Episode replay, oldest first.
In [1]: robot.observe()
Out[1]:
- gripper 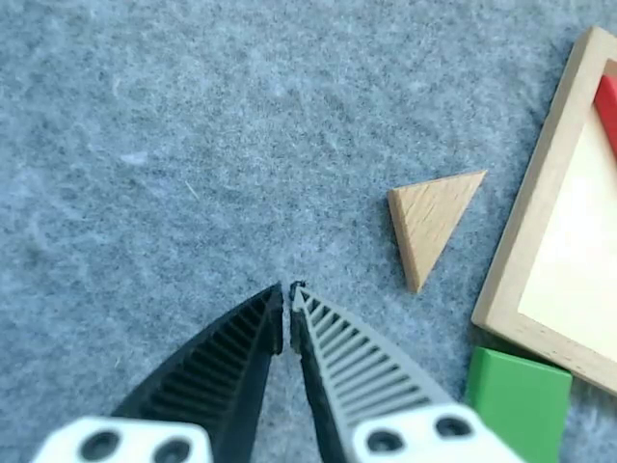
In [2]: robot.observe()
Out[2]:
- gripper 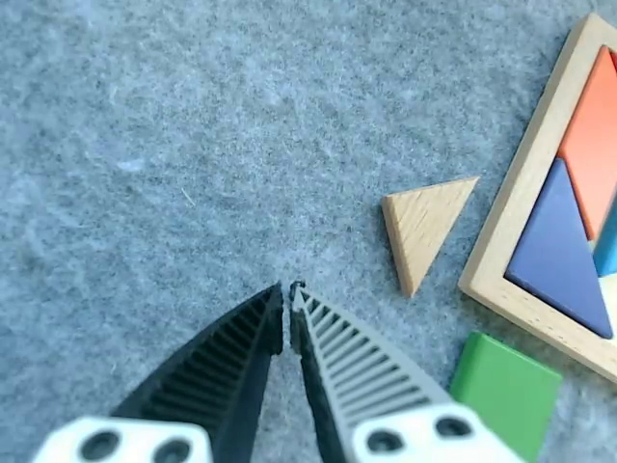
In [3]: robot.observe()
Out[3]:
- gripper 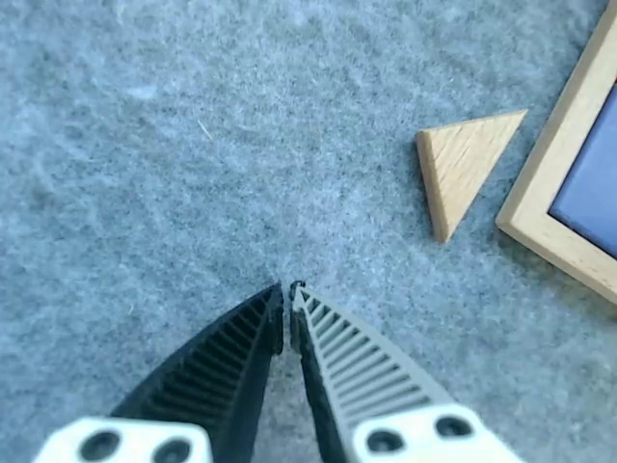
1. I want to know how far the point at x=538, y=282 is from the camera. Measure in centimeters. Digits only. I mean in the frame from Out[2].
14.7
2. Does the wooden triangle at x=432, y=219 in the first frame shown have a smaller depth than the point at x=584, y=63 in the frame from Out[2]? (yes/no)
yes
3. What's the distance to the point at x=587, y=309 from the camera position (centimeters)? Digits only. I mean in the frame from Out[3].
14.6
